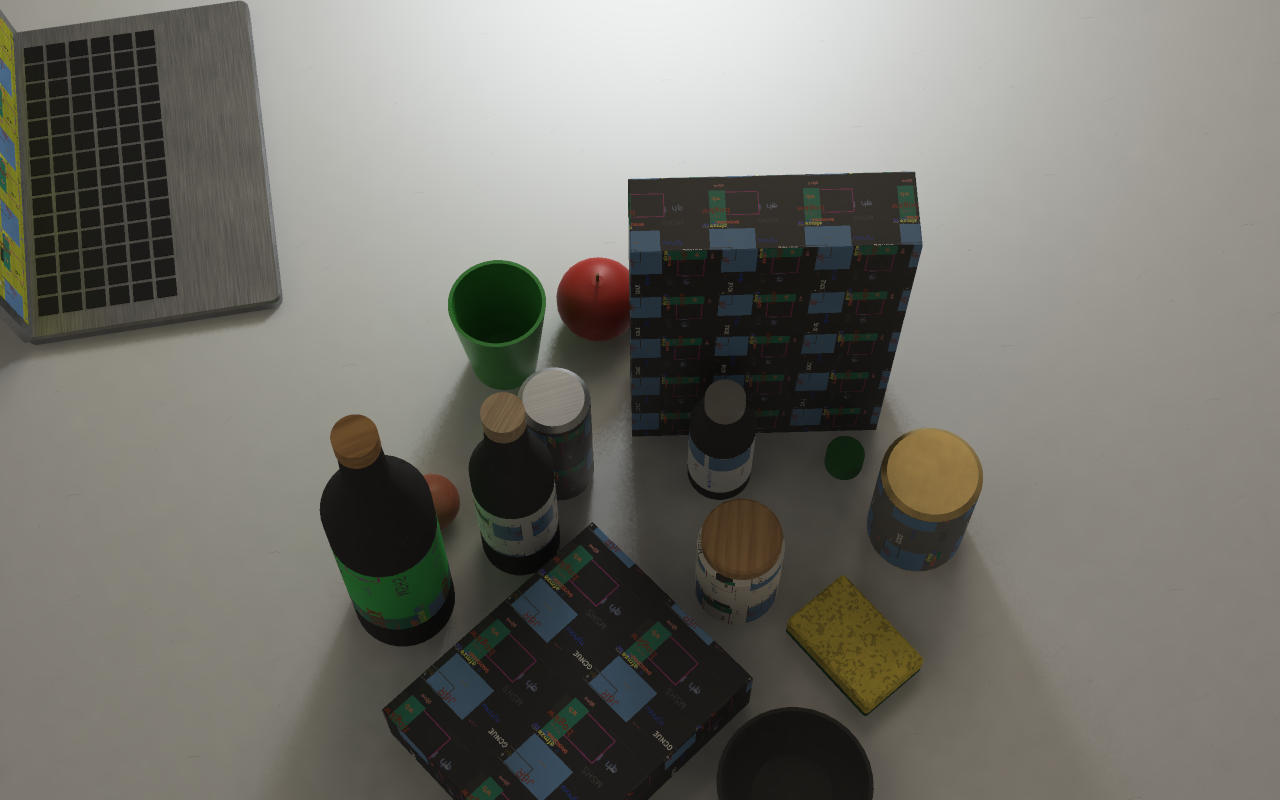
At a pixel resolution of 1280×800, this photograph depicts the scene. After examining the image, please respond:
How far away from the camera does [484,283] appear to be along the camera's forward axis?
1.565 m

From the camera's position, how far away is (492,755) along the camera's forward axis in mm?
1420

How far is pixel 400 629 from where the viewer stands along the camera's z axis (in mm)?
1483

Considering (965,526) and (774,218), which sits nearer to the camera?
(774,218)

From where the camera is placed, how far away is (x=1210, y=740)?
1488mm

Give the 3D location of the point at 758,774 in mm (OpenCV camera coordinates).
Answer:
(86, 273, 1473)

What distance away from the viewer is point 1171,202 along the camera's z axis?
168.3 centimetres

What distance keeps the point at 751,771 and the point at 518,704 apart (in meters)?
0.179

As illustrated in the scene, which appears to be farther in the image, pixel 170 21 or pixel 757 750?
pixel 170 21

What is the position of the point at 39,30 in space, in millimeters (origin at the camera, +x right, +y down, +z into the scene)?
(-518, -318, 1743)

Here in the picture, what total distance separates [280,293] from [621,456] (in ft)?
1.015

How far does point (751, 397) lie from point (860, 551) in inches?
5.76

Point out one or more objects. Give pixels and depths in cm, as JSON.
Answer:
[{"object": "can", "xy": [924, 499], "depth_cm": 145.1}]

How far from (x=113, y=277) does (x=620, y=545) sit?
18.52 inches

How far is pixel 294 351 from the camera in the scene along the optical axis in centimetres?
162.5

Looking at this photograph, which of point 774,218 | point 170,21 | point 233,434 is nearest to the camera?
point 774,218

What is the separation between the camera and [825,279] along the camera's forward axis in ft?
4.485

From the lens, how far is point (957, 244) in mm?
1666
